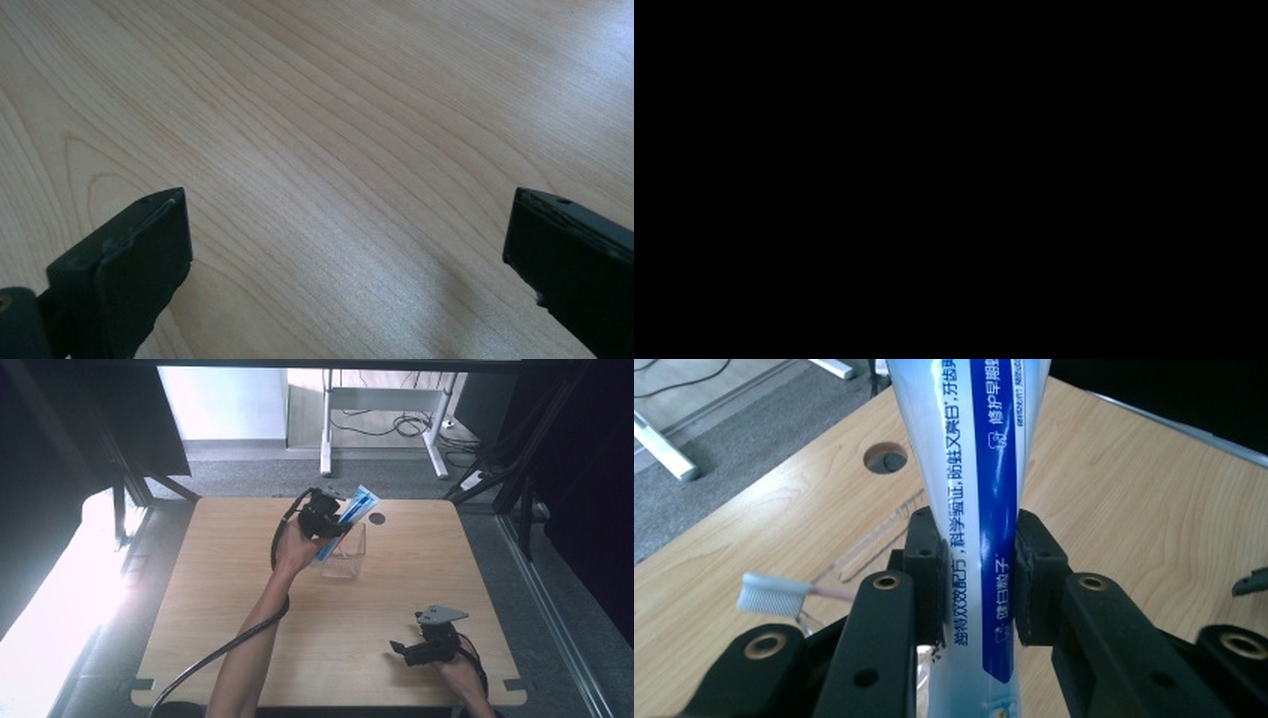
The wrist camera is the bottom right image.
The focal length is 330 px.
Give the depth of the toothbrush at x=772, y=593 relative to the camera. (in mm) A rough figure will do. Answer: 140 millimeters
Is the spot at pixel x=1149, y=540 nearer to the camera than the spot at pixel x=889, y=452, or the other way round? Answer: the spot at pixel x=1149, y=540
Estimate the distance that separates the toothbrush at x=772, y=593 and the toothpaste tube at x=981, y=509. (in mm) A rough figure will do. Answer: 105 millimeters
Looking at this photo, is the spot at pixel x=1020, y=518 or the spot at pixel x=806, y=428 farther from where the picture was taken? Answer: the spot at pixel x=806, y=428
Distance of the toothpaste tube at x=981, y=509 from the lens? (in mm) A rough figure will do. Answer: 87 millimeters
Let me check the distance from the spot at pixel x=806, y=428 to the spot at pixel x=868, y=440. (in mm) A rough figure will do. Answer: 1041 millimeters
